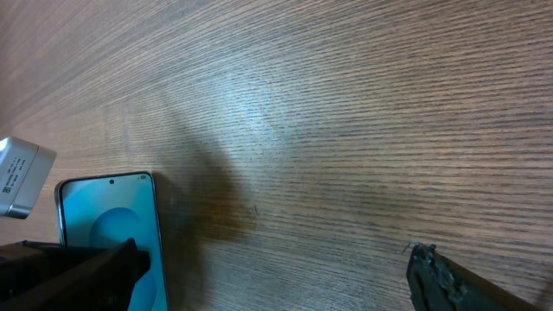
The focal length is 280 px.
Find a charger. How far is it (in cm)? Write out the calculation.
Position in the image: (28, 159)
Opposite edges: (28, 142), (28, 215)
Apparent size = 215 - 142 = 73 px
True size ~ 4.1 cm
Depth = focal length * true size / apparent size = 280 * 4.1 / 73 = 15.7 cm
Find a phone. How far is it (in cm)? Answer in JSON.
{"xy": [106, 203], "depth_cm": 17.7}
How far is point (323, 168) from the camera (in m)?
0.155
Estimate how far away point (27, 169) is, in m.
0.155
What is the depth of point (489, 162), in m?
0.114
